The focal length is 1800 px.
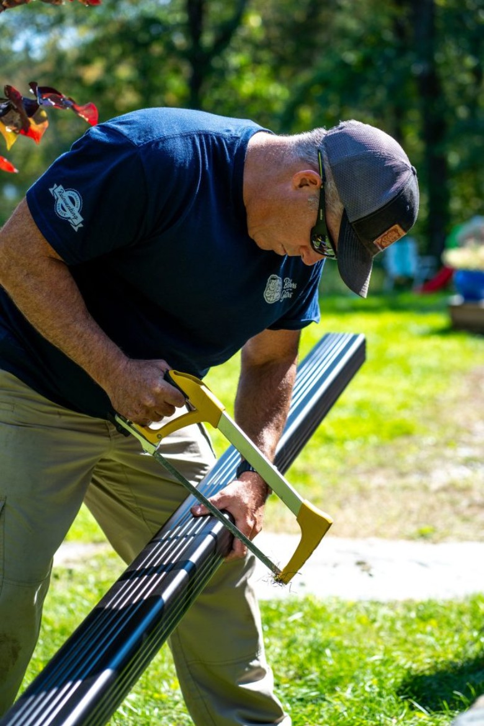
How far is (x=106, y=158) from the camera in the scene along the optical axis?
455 cm

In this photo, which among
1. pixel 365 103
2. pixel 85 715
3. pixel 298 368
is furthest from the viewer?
pixel 365 103

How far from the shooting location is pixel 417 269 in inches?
1565

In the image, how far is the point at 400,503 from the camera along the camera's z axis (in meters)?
11.2

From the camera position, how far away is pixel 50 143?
1908 inches

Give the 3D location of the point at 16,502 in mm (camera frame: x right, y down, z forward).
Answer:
(-638, 393, 5078)

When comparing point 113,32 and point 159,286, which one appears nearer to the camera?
point 159,286

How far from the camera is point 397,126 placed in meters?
53.1

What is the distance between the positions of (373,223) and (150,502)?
4.69 ft

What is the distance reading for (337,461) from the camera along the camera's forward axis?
1287 centimetres

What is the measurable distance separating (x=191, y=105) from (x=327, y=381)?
4051 centimetres

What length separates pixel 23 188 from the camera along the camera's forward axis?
51687 millimetres

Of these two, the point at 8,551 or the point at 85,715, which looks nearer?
the point at 85,715

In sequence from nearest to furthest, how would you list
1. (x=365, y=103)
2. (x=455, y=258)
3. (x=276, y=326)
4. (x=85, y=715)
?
1. (x=85, y=715)
2. (x=276, y=326)
3. (x=455, y=258)
4. (x=365, y=103)

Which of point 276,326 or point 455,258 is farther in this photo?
point 455,258

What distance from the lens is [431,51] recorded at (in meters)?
39.9

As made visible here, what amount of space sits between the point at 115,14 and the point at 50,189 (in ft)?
138

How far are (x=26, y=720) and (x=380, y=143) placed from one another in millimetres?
1864

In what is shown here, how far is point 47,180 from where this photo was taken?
15.0ft

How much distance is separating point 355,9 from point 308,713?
46.6 metres

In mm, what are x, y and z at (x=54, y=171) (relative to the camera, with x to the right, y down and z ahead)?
(-477, -489, 4582)

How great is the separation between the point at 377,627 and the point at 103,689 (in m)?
3.75

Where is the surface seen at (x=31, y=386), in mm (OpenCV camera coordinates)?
(-616, 69, 5250)
